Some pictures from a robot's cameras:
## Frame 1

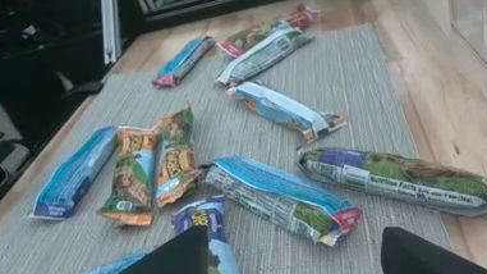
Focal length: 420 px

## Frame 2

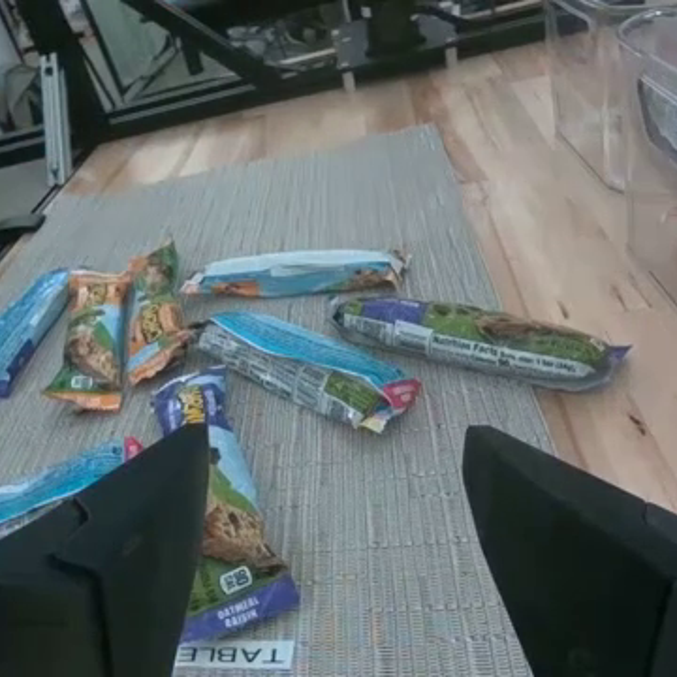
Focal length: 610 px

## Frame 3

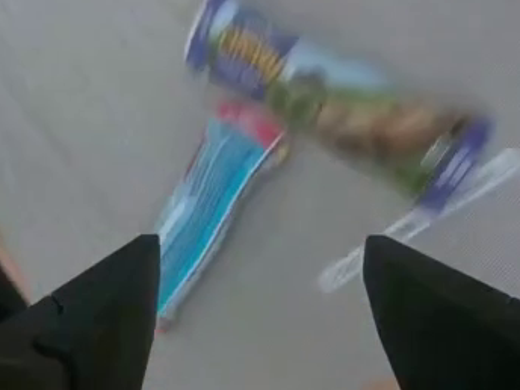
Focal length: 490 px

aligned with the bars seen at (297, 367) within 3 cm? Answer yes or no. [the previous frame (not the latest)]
No
